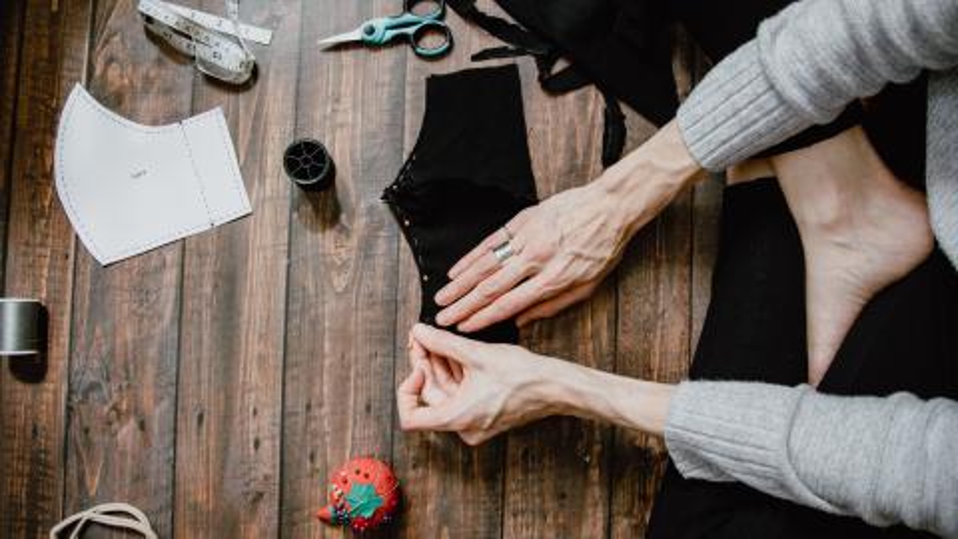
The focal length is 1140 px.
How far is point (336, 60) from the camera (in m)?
0.896
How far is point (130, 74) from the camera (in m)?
0.912
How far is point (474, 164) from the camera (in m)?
0.863
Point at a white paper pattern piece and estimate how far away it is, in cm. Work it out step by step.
Pixel: (144, 178)
Endpoints: (54, 168), (244, 190)
Apparent size = sqrt((244 - 54)**2 + (190 - 168)**2) = 191 px
Physical size ~ 15.0 cm
Depth = focal length * physical size / apparent size = 1140 * 15.0 / 191 = 89.5 cm
